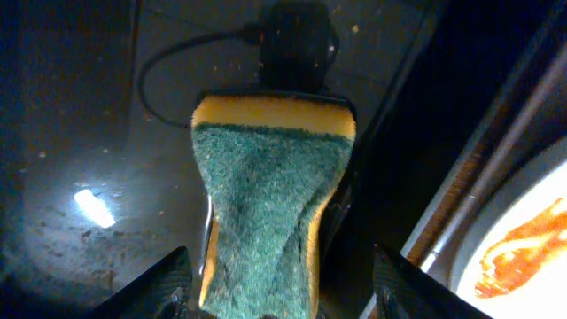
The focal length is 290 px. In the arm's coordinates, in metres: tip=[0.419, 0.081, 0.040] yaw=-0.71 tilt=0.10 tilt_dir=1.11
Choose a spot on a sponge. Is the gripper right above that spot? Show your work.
Sponge: pixel (265, 204)
Going straight down, the gripper lands at: (282, 241)
Offset right in the image ≈ -0.007 m
Offset up in the image ≈ 0.017 m
Image right, in the arm's axes = (cos(yaw), sin(yaw)) = (cos(-0.71), sin(-0.71)) = (0.758, -0.652)
Image up, in the arm's axes = (-sin(yaw), cos(yaw)) = (0.652, 0.758)
Move = offset right × image right + offset up × image up = -0.007 × (0.758, -0.652) + 0.017 × (0.652, 0.758) = (0.006, 0.017) m
New position = tip + move = (0.419, 0.081) + (0.006, 0.017) = (0.425, 0.098) m
Distance to move = √(0.006² + 0.017²) = 0.018 m
Lined up (within 0.02 m)? 0.018 < 0.02, so yes
